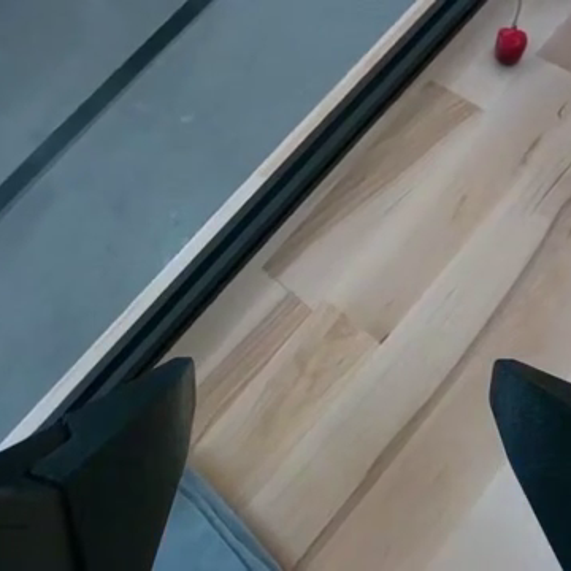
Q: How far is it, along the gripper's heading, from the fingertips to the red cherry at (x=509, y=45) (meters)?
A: The red cherry at (x=509, y=45) is 0.267 meters ahead.
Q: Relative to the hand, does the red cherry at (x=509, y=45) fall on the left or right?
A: Confirmed: right.
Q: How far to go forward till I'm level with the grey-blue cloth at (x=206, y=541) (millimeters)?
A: Looks like 105 millimeters.
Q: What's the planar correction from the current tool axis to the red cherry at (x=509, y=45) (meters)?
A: Move the gripper 0.126 meters to the right and 0.092 meters up.
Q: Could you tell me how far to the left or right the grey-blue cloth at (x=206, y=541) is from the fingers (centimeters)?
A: My estimate is 5.7 centimeters to the left.
